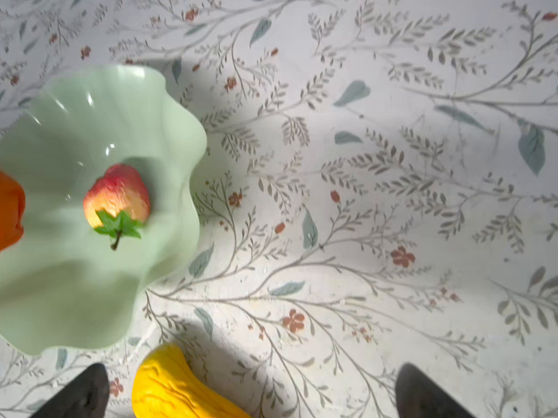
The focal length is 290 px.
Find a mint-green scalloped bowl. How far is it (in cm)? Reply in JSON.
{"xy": [60, 288], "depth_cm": 25.8}
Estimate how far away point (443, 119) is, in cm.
22.4
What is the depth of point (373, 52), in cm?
25.4
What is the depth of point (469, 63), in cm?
22.8
